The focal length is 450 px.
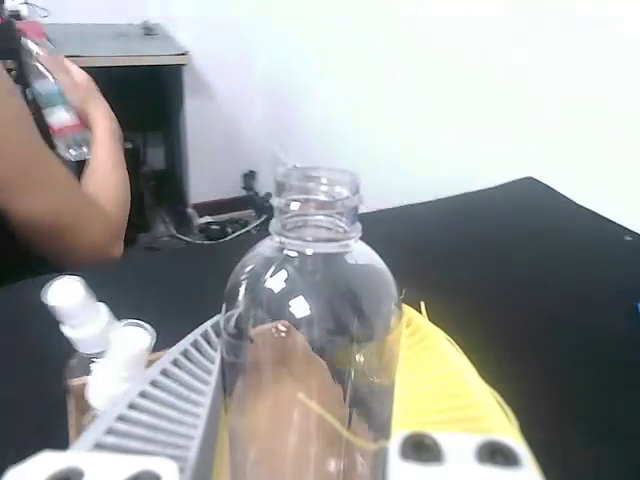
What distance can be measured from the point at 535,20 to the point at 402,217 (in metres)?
0.401

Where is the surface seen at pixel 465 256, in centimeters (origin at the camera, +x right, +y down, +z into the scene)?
(19.5, 2.7, 56.8)

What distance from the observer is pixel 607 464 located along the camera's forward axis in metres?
0.333

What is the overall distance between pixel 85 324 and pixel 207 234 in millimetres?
1673

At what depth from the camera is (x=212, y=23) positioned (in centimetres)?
158.7

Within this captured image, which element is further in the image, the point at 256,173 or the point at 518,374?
the point at 256,173

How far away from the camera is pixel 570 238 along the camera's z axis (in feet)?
2.034

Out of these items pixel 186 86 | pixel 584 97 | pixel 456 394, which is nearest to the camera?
pixel 456 394

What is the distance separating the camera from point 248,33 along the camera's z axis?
5.316ft

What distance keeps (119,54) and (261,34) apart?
1.588 feet

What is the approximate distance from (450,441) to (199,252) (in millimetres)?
484

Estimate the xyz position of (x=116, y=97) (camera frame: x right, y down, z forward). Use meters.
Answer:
(-0.680, -0.485, 1.612)

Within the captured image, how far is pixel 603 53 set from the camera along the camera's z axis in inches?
25.46

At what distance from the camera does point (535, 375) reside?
406mm

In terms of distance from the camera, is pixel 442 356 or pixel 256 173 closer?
pixel 442 356

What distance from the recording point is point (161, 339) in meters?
0.413

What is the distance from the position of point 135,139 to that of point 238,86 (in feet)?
1.441

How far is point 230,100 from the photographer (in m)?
1.737

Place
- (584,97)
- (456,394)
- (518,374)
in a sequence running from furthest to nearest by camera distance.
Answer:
(584,97) > (518,374) > (456,394)

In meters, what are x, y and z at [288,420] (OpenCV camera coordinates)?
(-0.005, 0.041, 0.101)

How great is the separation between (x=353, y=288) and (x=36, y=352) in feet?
1.266

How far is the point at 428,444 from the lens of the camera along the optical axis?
0.253 feet

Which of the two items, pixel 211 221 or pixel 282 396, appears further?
pixel 211 221
